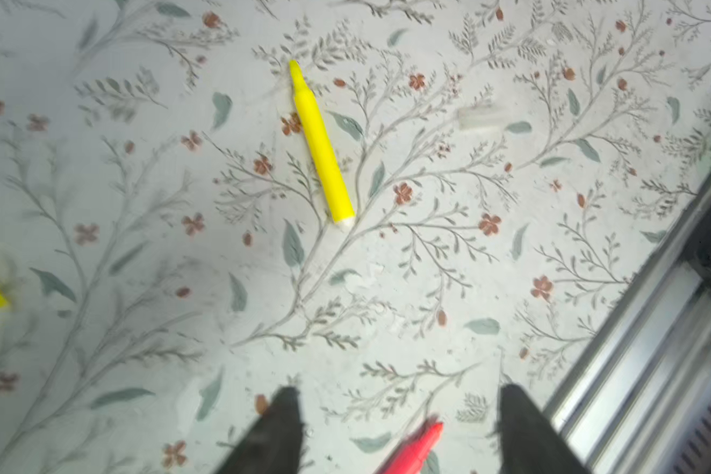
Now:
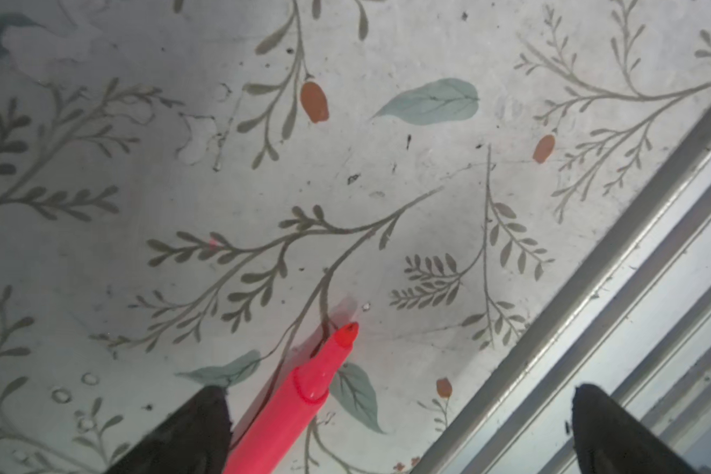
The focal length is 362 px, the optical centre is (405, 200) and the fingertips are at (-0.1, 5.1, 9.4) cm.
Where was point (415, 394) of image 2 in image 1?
out of view
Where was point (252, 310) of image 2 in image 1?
[395, 408]
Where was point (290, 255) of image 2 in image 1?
[418, 382]
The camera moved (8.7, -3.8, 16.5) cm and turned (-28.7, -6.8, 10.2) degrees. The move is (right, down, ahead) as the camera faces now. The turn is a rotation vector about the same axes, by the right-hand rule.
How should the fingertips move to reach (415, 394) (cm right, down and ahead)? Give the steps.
In image 1: out of view, so can't triangulate
Estimated depth ≈ 13.3 cm
Right of the camera ≈ 0.4 cm
Down from the camera ≈ 6.7 cm
From the fingertips = (right, down, depth) − fingertips = (0.4, 6.7, 13.3) − (-0.1, 5.1, 9.4) = (0.5, 1.6, 3.9) cm
Is that point where the fingertips would close? no
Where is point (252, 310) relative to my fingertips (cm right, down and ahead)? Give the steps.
In image 1: (395, 408)
Lens distortion: small
Without the rotation = (395, 408) rotated by (28.7, 6.8, -10.2) degrees = (455, 204)
Shift in x = 455 − 252 = 203 px
Pixels from centre = 455 − 405 = 50 px
Depth = (focal length × move right − pixels from centre × move ahead) / shift = (362 × 8.7 − 50 × 16.5) / 203 = (3149.4 − 825) / 203 = 2324.4 / 203 = 11.5 cm
Right of the camera ≈ -4.8 cm
Down from the camera ≈ 3.3 cm
From the fingertips = (right, down, depth) − fingertips = (-4.8, 3.3, 11.5) − (-0.1, 5.1, 9.4) = (-4.7, -1.8, 2.1) cm
Is that point where the fingertips would close? no
